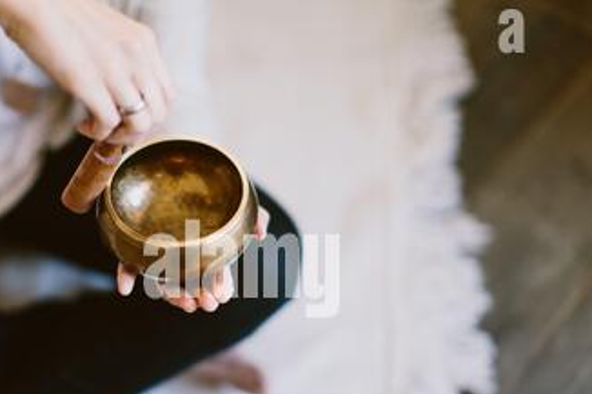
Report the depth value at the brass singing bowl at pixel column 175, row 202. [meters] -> roughly 1.176m
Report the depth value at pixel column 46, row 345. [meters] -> roughly 1.423m
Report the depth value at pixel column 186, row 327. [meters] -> roughly 1.375m
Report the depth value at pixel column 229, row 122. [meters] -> roughly 1.699m
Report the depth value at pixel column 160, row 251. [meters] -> roughly 1.129m
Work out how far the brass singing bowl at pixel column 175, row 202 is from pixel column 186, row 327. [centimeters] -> roughly 22.3cm
